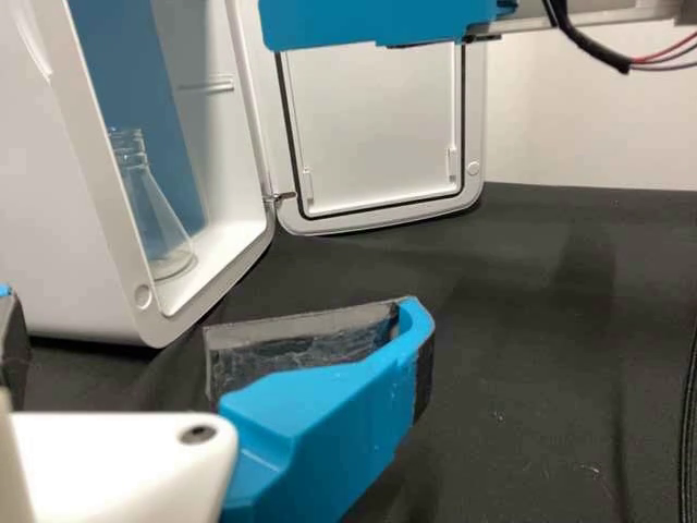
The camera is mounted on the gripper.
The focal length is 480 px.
Q1. Is the spot at <296, 203> or the spot at <143, 343> the nearer one?
A1. The spot at <143, 343>.

Q2. From the camera, how far is the spot at <406, 213> (inches)?
A2. ~23.9 inches.

Q3. Is the spot at <606, 218> further back in the scene than the spot at <93, 376>? Reply YES or NO.
A3. YES.

Q4. What is the Euclidean distance between the spot at <143, 343> and the spot at <271, 308> (inches)?
A4. ~4.5 inches.

Q5. In this picture, how far from the camera is the spot at <271, 308> (inches)?
A5. ~17.8 inches.

Q6. So how far is the spot at <606, 218> from the spot at <296, 203> (inches)?
A6. ~14.1 inches.

Q7. how far between the spot at <406, 213> and the spot at <591, 269>
I need it in inches.
A7. ~8.8 inches.

